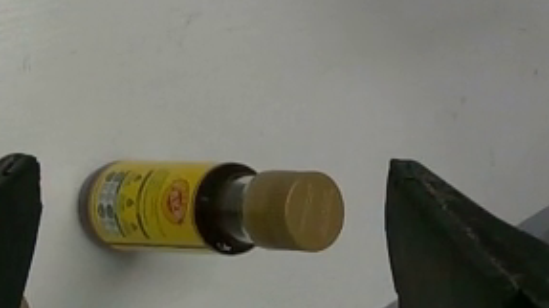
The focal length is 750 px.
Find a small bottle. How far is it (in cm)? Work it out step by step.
Position in the image: (232, 209)
Endpoints: (211, 249), (213, 163)
Apparent size = sqrt((213 - 211)**2 + (249 - 163)**2) = 86 px
True size ~ 3.3 cm
Depth = focal length * true size / apparent size = 750 * 3.3 / 86 = 28.8 cm
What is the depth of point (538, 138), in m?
0.606
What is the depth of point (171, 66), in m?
0.410
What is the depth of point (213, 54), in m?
0.427
